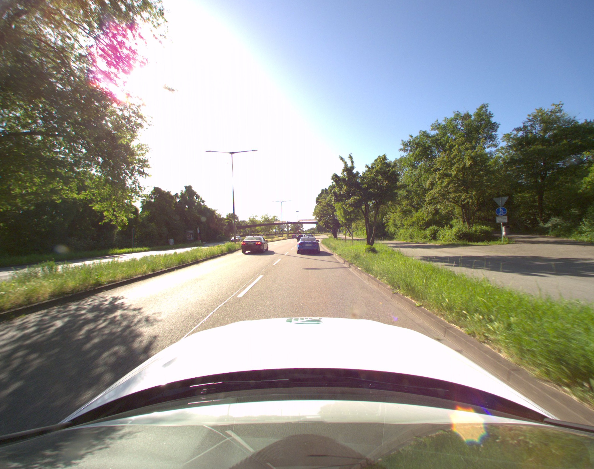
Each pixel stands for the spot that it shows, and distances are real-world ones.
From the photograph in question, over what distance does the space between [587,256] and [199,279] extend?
14.9m

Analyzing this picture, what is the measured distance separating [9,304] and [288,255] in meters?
13.0

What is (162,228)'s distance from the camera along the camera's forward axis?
4233 centimetres

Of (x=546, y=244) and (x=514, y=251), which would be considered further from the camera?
(x=546, y=244)

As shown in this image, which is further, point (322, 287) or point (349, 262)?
point (349, 262)

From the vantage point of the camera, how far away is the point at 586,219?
1595cm

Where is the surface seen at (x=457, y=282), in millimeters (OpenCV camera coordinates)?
(3461, 1071, 4904)

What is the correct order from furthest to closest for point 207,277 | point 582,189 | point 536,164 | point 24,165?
point 536,164
point 582,189
point 207,277
point 24,165

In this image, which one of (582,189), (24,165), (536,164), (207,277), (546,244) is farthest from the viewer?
(536,164)

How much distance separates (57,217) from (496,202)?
169ft

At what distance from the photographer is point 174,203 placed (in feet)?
169

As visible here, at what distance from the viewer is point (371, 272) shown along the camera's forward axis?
7607 millimetres

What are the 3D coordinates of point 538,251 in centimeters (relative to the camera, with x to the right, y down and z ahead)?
(1142, 87, 1069)

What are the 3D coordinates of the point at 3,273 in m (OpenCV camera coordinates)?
(-16.85, 2.26, 12.59)

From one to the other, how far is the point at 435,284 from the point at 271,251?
1727 cm

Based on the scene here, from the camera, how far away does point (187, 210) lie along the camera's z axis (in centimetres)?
5298

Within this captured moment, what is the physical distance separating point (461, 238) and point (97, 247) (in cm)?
4227

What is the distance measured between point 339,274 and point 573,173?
84.6 feet

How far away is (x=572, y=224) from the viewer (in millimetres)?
18994

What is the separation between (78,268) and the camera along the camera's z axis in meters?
9.61

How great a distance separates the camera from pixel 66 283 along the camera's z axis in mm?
5612

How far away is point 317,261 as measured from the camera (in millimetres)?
13102
